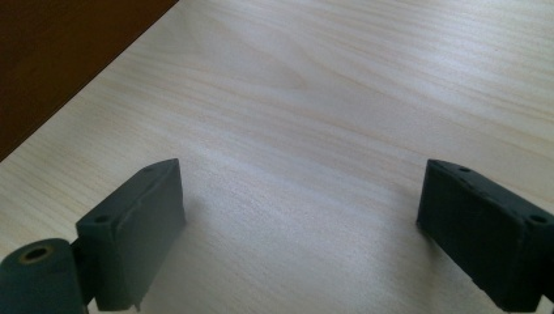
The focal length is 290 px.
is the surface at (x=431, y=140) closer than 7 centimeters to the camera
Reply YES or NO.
NO
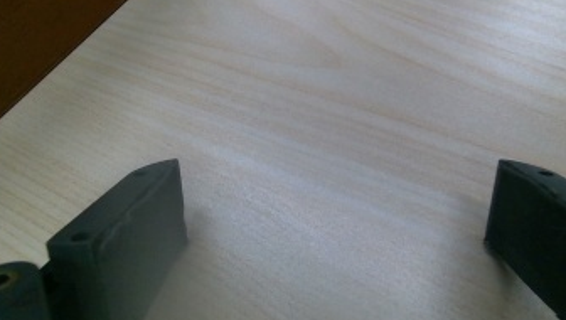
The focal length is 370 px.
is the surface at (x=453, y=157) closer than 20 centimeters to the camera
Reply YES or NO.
YES
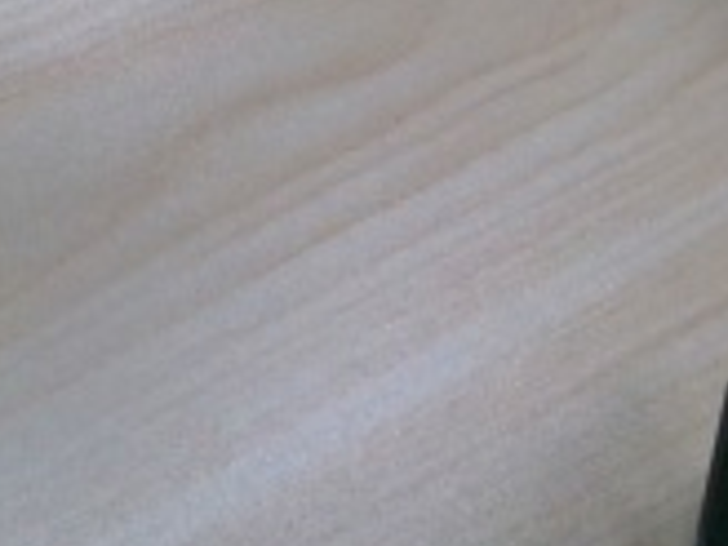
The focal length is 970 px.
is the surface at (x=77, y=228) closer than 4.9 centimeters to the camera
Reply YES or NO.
NO
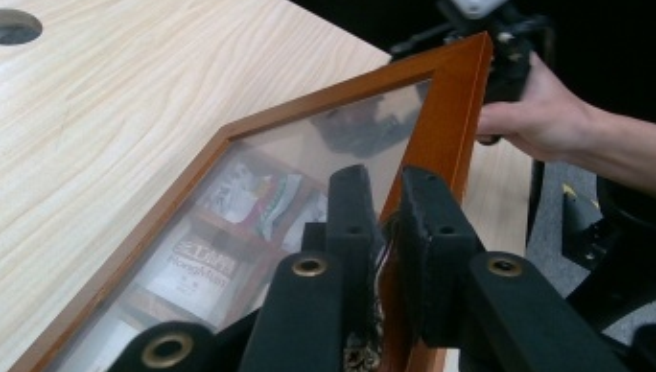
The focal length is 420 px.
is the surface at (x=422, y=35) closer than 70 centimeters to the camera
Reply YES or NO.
YES
